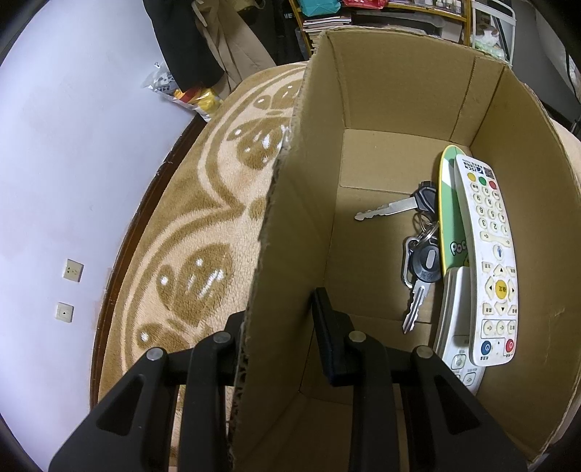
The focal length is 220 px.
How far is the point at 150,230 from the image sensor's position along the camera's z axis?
27.6cm

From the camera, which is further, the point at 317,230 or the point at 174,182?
the point at 174,182

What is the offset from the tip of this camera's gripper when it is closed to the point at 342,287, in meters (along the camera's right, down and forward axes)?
(0.040, 0.002, 0.026)

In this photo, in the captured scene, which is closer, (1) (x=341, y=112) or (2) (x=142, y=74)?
(1) (x=341, y=112)

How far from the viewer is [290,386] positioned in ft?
0.355

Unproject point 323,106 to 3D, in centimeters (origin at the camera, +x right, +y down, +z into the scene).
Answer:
(2.1, -7.5, 11.2)

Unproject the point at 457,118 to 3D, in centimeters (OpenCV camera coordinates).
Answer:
(15.2, -10.6, 13.4)

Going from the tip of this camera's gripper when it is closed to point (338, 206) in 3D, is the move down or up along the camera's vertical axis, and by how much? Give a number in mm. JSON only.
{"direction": "up", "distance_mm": 60}

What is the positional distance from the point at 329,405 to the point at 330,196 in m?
0.154

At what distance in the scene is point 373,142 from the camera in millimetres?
185

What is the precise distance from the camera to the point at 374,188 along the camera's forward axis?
0.563ft

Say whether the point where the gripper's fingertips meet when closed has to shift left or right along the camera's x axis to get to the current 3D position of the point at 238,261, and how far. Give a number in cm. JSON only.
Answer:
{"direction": "left", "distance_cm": 4.4}

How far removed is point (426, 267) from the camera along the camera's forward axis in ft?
0.442

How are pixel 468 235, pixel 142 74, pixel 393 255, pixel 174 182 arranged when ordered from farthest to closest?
pixel 142 74, pixel 174 182, pixel 393 255, pixel 468 235

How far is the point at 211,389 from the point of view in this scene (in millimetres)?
52

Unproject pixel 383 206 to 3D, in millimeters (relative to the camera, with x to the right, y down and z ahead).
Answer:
(76, -24, 164)

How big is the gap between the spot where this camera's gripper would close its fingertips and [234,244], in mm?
101

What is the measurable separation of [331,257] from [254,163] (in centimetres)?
14.7

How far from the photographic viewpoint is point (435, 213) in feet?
0.472

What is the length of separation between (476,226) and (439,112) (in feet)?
0.357

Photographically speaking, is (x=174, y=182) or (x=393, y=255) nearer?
(x=393, y=255)

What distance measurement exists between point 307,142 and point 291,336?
0.087m

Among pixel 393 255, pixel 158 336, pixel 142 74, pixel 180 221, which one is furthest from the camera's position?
pixel 142 74

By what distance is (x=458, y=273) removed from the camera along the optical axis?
0.355 ft

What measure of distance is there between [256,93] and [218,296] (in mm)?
325

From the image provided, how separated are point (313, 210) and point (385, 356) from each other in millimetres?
74

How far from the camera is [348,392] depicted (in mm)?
129
